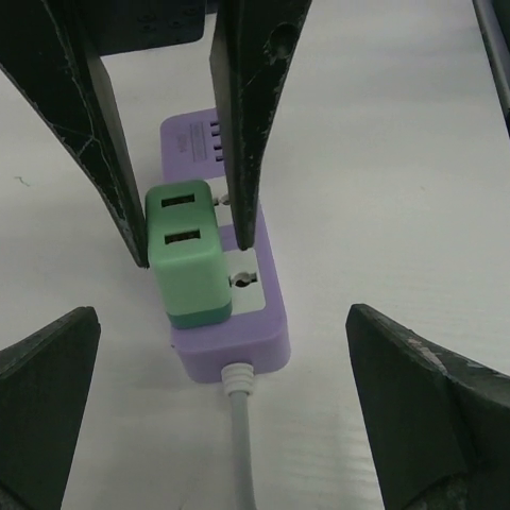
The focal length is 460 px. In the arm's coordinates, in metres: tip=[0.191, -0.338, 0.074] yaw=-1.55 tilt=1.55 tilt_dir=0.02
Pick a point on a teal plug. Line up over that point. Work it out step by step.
Teal plug: at (186, 255)
Spot straight below the gripper: (246, 378)
Error right in the image ≈ -0.012 m
Error up in the image ≈ 0.020 m
Image right, in the arm's axes = (cos(yaw), sin(yaw)) = (cos(-1.55), sin(-1.55)) = (0.021, -1.000)
Image up, in the arm's axes = (-sin(yaw), cos(yaw)) = (1.000, 0.021)
Move = error right · image right + error up · image up = -0.012 · (0.021, -1.000) + 0.020 · (1.000, 0.021) = (0.020, 0.012) m
New position = tip + move = (0.191, -0.338) + (0.020, 0.012) = (0.211, -0.326) m
Length of the move = √(0.020² + 0.012²) = 0.023 m
Lined up before the move (within 0.02 m)? 0.023 ≥ 0.02, so no
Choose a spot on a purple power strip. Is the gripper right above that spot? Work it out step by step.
Purple power strip: at (242, 340)
Spot straight below the gripper: (246, 378)
Error right in the image ≈ 0.001 m
Error up in the image ≈ 0.010 m
Image right, in the arm's axes = (cos(yaw), sin(yaw)) = (cos(-1.55), sin(-1.55)) = (0.021, -1.000)
Image up, in the arm's axes = (-sin(yaw), cos(yaw)) = (1.000, 0.021)
Move = error right · image right + error up · image up = 0.001 · (0.021, -1.000) + 0.010 · (1.000, 0.021) = (0.010, -0.001) m
New position = tip + move = (0.191, -0.338) + (0.010, -0.001) = (0.201, -0.339) m
Length of the move = √(0.010² + (-0.001)²) = 0.010 m
Lined up (within 0.02 m)? 0.010 < 0.02, so yes
